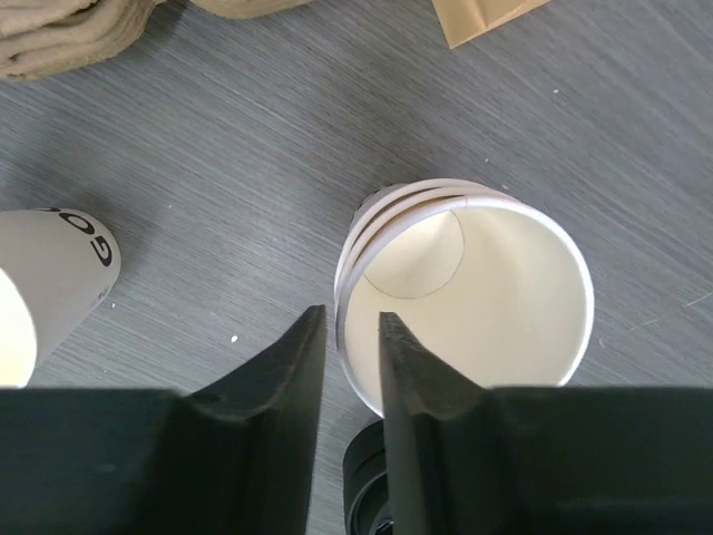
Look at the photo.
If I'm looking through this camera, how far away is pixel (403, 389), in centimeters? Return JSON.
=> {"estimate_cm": 8.0}
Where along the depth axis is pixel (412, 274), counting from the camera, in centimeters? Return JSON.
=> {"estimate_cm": 26.4}
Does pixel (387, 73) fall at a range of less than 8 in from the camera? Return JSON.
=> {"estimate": false}
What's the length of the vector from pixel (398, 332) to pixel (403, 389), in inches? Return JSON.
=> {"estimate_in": 1.4}
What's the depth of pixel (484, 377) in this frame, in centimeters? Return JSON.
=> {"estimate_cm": 19.1}
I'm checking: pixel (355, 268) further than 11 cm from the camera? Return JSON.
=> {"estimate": true}
